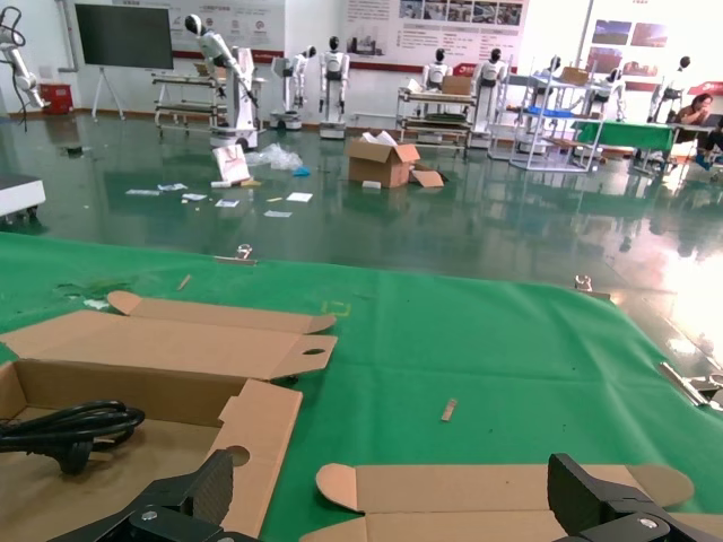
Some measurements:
Q: What's the camera's distance to pixel (162, 315) in meters? A rough figure will do. Number only.
A: 0.6
Q: Please report the distance between the lens and pixel (170, 216). (Unit: meters) A rough figure will do. Number only.
A: 3.1
Q: Guess how far pixel (375, 421) is from the lens. (Unit: meters) A rough figure will do. Number only.
A: 0.4
Q: For the log: distance between pixel (338, 185) and pixel (170, 216) in meters? A rough figure will do. Number only.
A: 1.5
Q: What depth does the camera see pixel (338, 185) at in meters? A rough figure will do. Number only.
A: 4.0
Q: From the camera, how far is pixel (621, 46) in meters? A rough figure will do. Number only.
A: 5.0
Q: Tell me the distance from the viewpoint to pixel (625, 120). (Unit: meters) A rough figure will do. Number only.
A: 5.1
